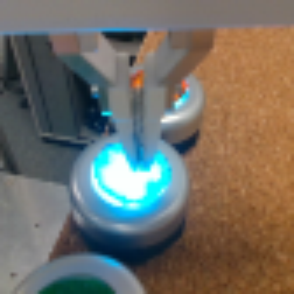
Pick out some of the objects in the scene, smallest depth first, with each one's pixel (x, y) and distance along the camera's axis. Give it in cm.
- silver round push light: [89, 274], 16.9 cm
- silver round push light: [117, 204], 18.8 cm
- silver round push light: [183, 117], 23.8 cm
- grey metal plate: [33, 211], 70.3 cm
- grey metal plate: [54, 78], 151.2 cm

